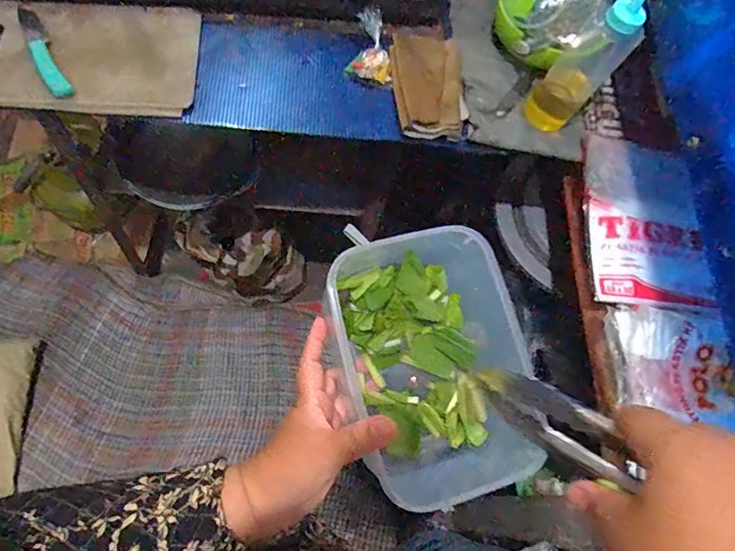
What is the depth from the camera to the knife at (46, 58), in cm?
64.8
